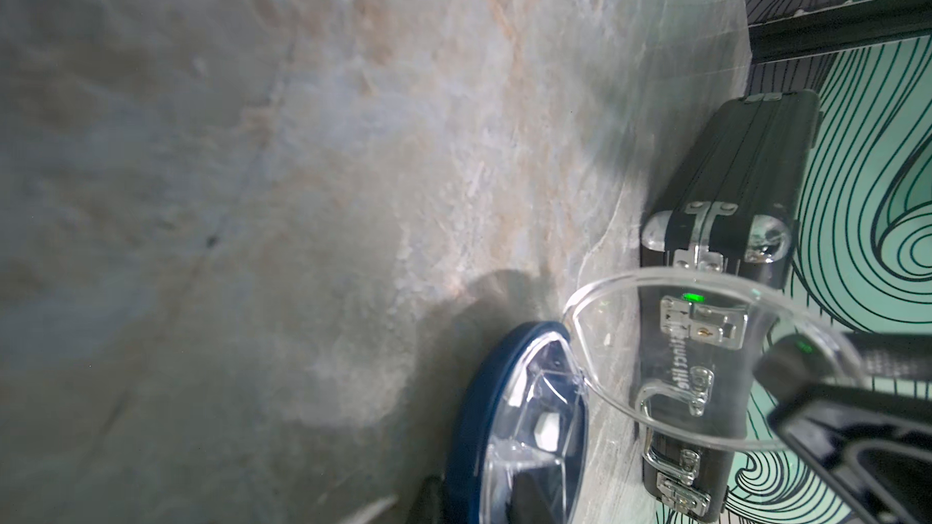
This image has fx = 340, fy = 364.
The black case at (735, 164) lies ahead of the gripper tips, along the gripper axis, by 15 centimeters.
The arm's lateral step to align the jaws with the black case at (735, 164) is 16 centimeters to the right.
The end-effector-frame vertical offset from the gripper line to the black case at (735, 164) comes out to 6 centimeters up.
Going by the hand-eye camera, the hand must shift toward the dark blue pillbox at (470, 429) up.
